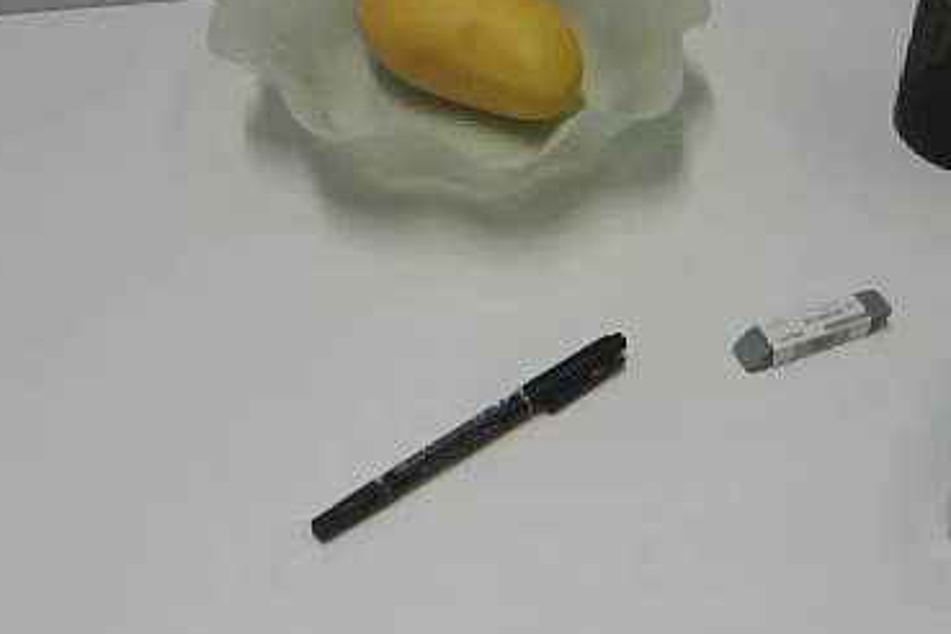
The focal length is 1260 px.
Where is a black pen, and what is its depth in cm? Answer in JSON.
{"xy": [594, 362], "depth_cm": 48.9}
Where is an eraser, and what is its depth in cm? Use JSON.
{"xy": [771, 344], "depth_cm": 49.6}
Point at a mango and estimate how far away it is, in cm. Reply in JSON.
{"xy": [449, 21], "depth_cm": 55.5}
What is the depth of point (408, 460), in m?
0.458
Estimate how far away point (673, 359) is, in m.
0.505
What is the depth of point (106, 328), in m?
0.503
